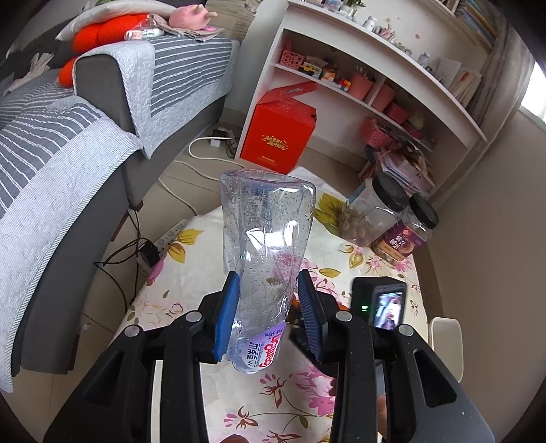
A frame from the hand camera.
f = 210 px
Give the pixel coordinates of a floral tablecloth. [191, 283]
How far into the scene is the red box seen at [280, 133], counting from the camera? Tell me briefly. Somewhere near 83.0 cm.
